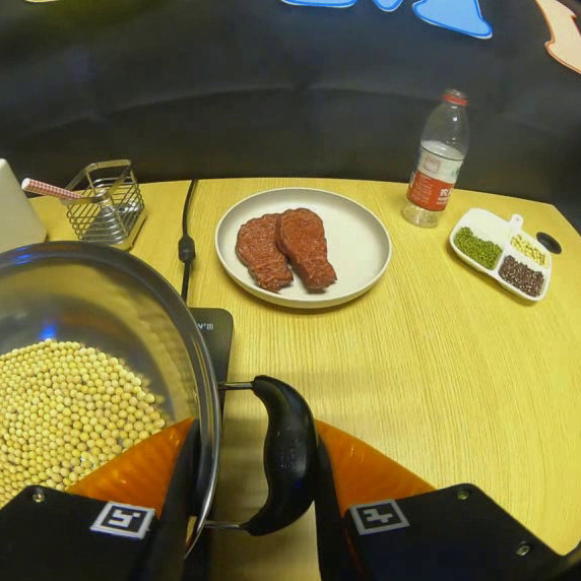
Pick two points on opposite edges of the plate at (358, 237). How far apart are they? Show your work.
Real size ≈ 20.7 cm
Edges: (216, 248), (391, 248)
Apparent size = 391 - 216 = 175 px
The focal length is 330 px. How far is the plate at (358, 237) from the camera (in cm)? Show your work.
Distance = focal length * real size / apparent size = 330 * 20.7 / 175 = 39.0 cm
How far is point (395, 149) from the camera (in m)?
0.455
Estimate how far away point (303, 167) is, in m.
0.501
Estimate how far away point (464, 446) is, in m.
0.209
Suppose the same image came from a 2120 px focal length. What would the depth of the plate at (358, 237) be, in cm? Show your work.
Distance = focal length * real size / apparent size = 2120 * 20.7 / 175 = 250.8 cm
